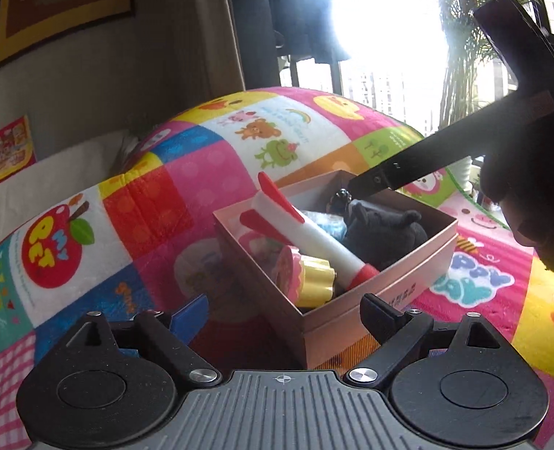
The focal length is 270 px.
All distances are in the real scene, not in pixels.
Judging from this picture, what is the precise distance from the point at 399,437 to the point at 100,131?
1204 millimetres

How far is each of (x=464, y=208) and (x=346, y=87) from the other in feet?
7.907

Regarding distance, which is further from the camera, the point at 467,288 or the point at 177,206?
the point at 177,206

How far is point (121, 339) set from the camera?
0.276 feet

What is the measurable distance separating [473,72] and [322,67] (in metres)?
1.690

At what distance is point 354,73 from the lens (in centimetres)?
219.5

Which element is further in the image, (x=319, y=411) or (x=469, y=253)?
(x=469, y=253)

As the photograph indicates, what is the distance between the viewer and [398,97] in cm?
189.4

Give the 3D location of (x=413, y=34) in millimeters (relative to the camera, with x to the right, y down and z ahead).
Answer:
(1002, -1434, 1463)

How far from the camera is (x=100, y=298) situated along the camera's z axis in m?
0.293

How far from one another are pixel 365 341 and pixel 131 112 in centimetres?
114.3

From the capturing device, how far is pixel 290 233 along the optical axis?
256 millimetres

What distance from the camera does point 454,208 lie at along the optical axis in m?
0.414

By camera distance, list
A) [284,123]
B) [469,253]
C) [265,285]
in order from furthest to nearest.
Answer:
[284,123]
[469,253]
[265,285]

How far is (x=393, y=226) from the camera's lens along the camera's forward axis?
0.803 feet

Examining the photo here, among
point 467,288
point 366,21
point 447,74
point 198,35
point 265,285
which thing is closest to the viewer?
point 265,285

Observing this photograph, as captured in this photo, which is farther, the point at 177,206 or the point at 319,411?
the point at 177,206

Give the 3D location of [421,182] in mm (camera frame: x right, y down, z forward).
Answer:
(278, -84, 467)

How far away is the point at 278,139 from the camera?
41.9 centimetres

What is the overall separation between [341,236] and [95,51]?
1197 millimetres

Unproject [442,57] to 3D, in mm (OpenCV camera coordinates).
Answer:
(1143, -1175, 1359)

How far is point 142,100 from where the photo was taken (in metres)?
0.945

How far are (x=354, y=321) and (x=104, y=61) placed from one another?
1233 millimetres
